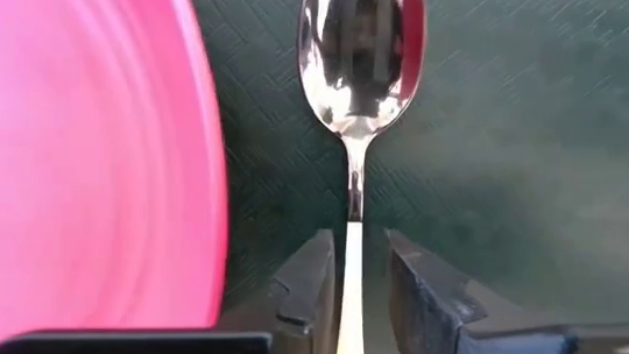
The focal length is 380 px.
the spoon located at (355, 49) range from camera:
4.1 inches
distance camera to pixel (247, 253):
4.9 inches
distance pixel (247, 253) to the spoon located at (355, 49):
2.8 inches
